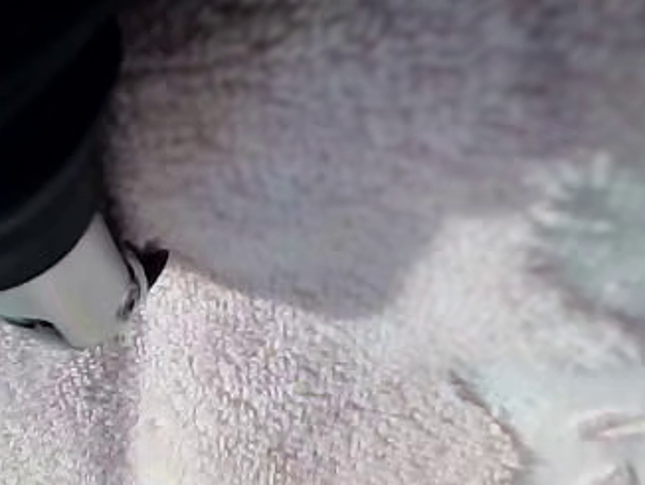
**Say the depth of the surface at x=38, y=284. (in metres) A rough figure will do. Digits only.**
0.09

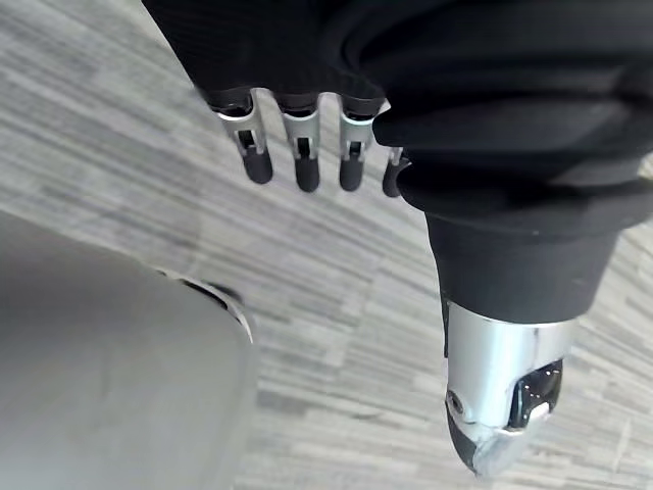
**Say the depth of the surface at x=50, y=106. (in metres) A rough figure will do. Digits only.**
0.46

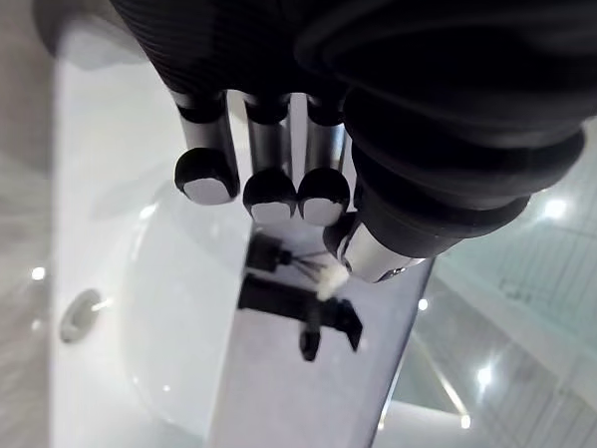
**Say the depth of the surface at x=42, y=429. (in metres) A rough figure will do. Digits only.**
0.25

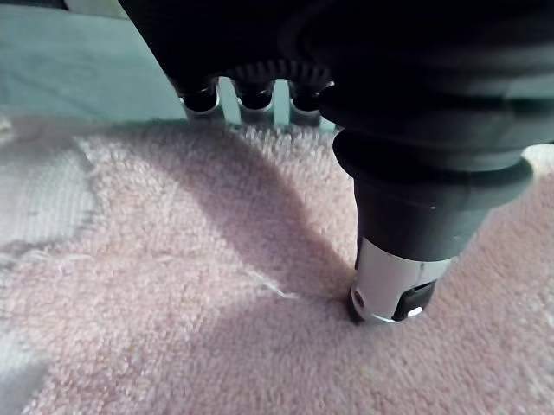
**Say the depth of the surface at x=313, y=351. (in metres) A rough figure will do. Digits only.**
0.09

